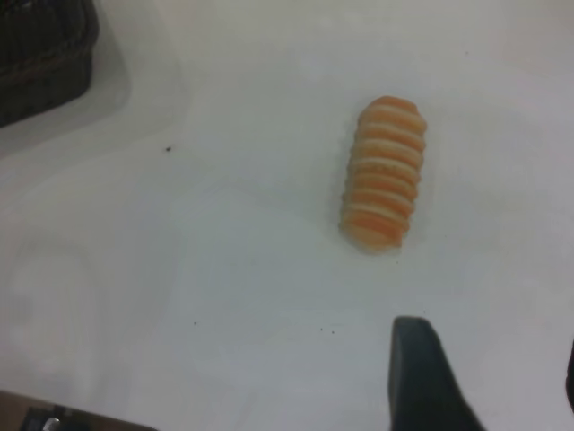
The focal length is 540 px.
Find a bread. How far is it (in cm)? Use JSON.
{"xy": [385, 173], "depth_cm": 48.4}
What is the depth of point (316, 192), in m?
0.520
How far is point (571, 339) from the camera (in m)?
0.460
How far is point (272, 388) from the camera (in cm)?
45.4
